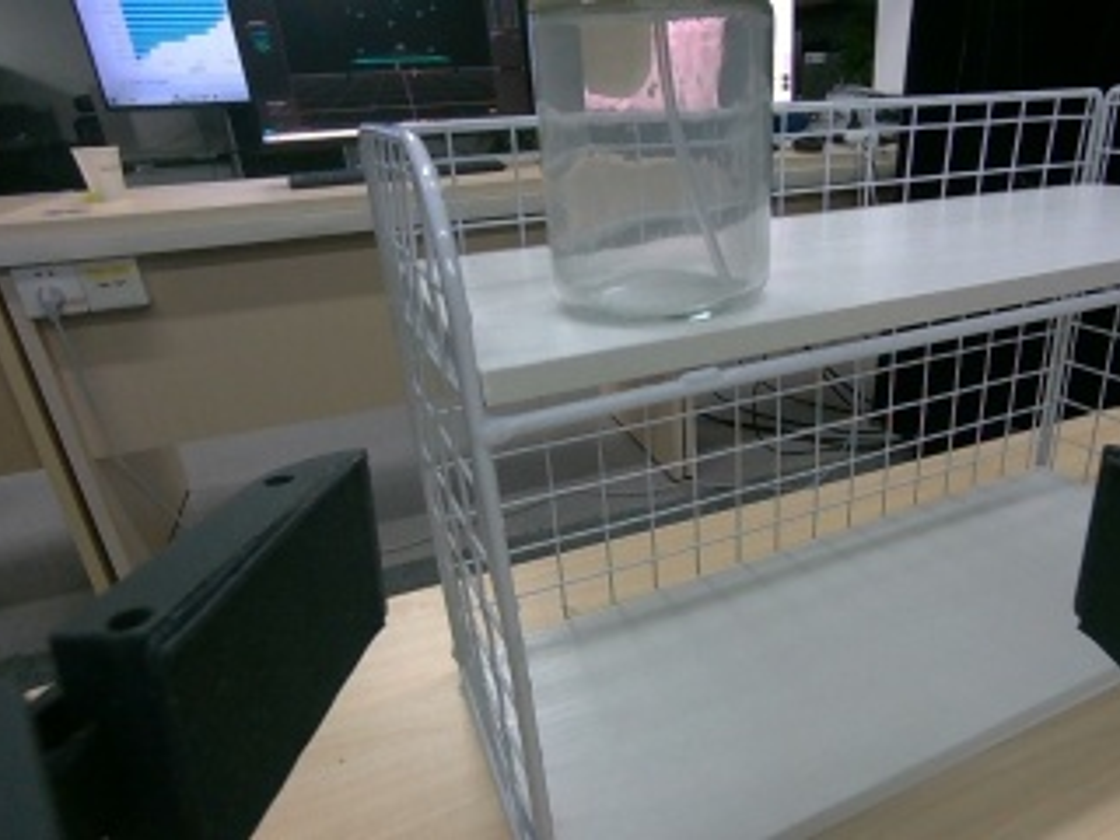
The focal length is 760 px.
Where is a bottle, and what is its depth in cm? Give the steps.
Location: (652, 159)
Edges: (540, 160), (771, 160)
Apparent size = 771 - 540 = 231 px
Actual size ≈ 5.9 cm
Depth = focal length * actual size / apparent size = 760 * 5.9 / 231 = 19.4 cm
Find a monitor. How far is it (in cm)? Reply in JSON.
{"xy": [274, 54], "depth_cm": 148.9}
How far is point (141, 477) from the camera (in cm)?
150.7
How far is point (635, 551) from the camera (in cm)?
46.3
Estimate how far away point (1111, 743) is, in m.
0.314
